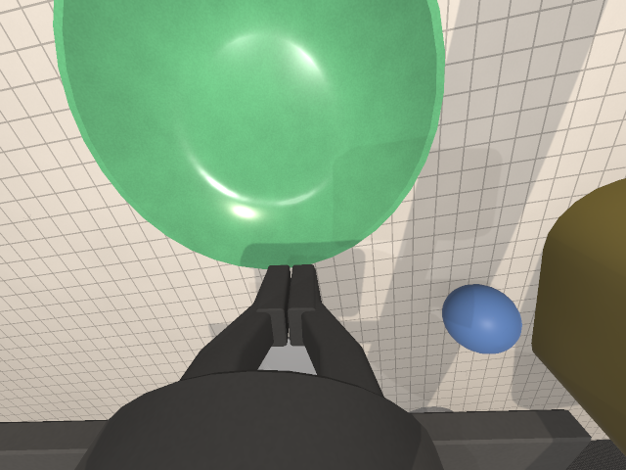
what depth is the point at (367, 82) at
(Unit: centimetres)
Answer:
Close to 11.3 centimetres.
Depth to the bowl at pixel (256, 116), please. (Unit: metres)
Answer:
I'd say 0.123 metres.
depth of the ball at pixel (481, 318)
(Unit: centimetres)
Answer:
Approximately 14.3 centimetres.
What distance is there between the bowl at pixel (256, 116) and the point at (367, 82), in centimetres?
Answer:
About 5.5 centimetres.
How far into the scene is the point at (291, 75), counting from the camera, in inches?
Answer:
Close to 4.5 inches.
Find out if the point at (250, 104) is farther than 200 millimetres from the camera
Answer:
no
